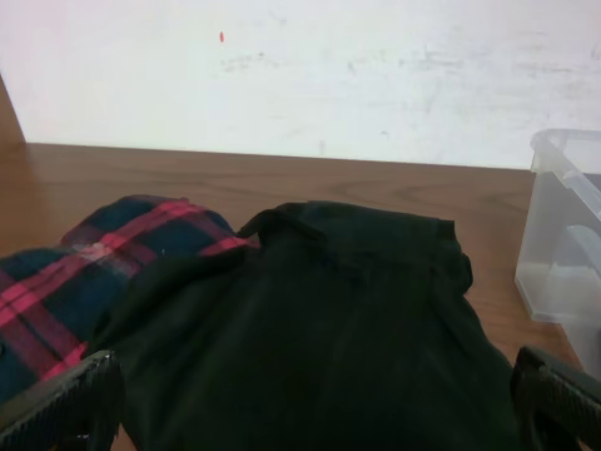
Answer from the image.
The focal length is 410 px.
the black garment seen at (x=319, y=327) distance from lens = 27 centimeters
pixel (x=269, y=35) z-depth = 53 centimeters
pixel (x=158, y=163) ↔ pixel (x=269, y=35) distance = 24 centimeters
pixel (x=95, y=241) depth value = 33 centimeters
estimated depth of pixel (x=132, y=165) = 59 centimeters
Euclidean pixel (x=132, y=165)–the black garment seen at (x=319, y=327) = 43 centimeters
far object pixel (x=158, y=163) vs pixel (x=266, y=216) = pixel (x=158, y=163)
